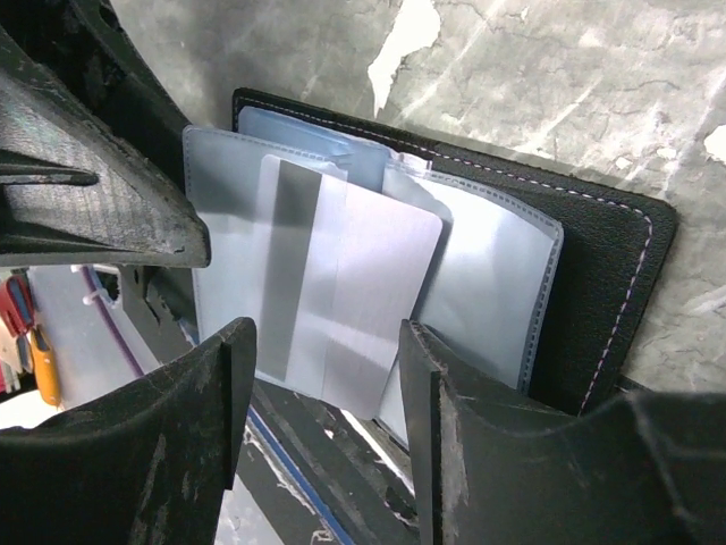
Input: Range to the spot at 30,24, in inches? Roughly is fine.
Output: The camera is 6 in from the spot at 30,24.
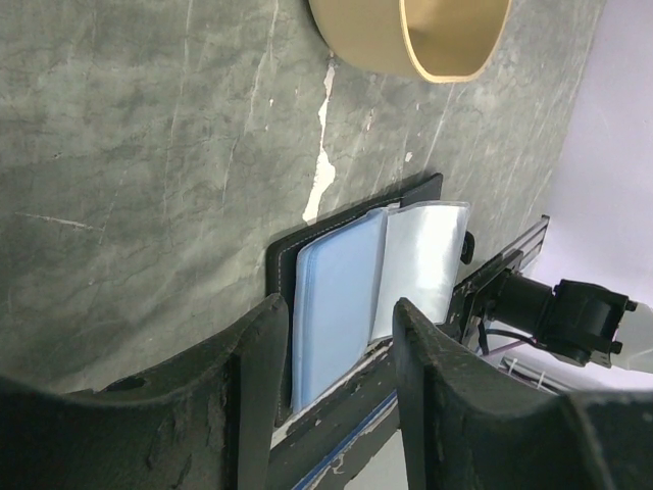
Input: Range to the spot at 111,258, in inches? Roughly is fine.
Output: The camera is 5 in from the spot at 111,258.
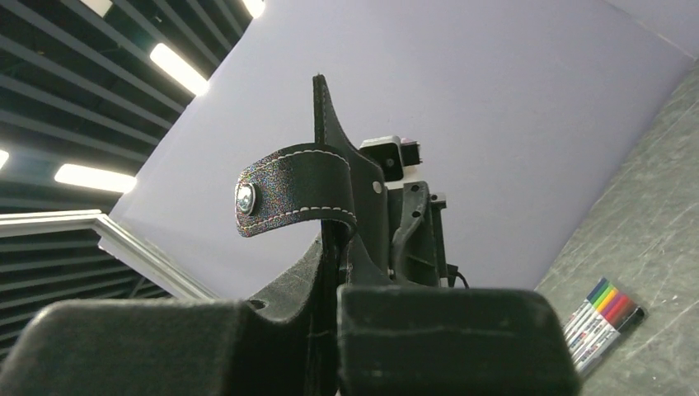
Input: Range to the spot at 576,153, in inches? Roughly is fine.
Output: The camera is 30 in from the spot at 576,153.
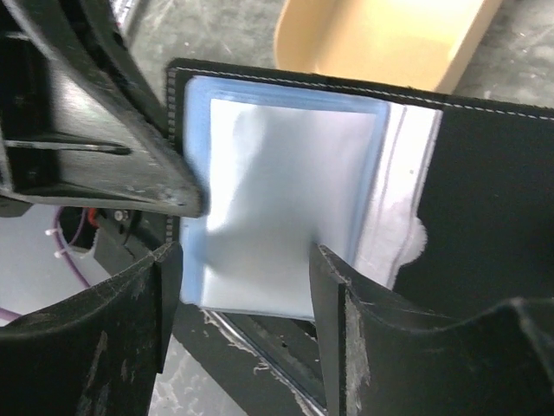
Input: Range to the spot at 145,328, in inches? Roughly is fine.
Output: The camera is 4 in from the spot at 145,328.
